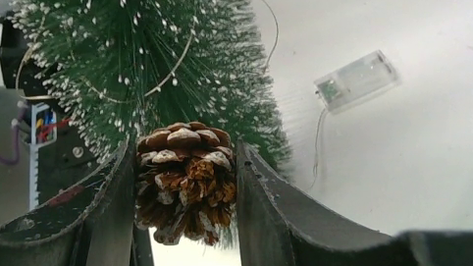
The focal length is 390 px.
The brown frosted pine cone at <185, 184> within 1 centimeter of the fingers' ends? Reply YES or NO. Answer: NO
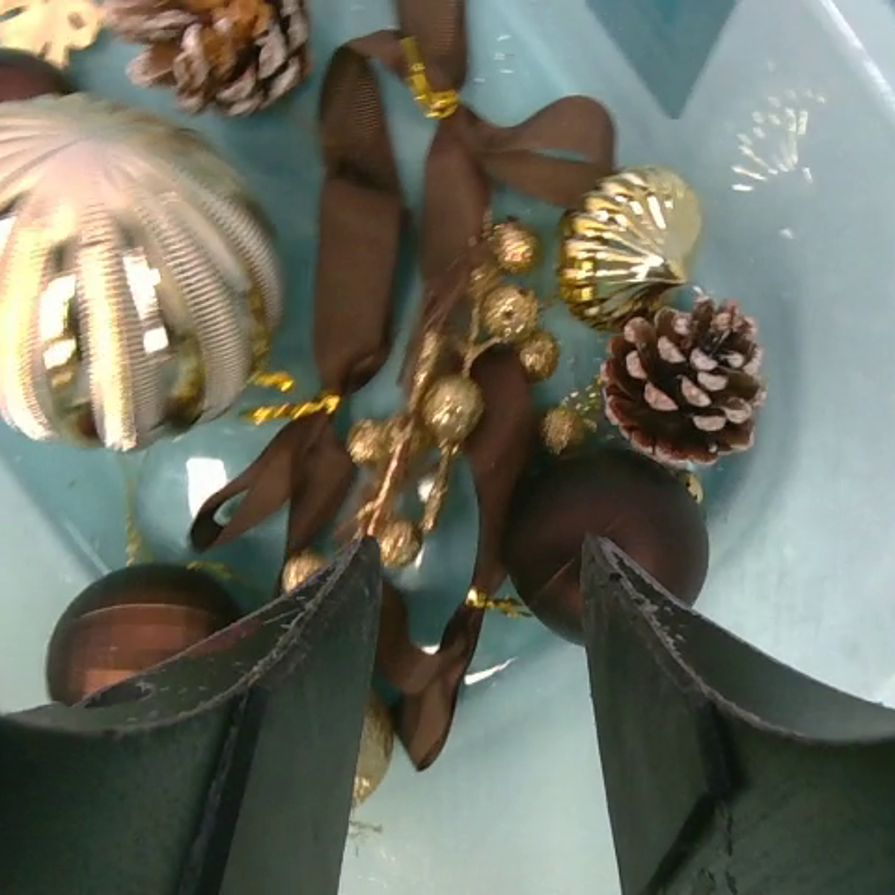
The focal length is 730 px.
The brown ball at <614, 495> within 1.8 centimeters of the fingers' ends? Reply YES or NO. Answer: NO
